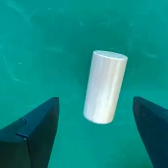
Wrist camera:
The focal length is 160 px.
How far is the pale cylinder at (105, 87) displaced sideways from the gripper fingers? 0.6 cm to the right
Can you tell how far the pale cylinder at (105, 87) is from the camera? 13.3 cm
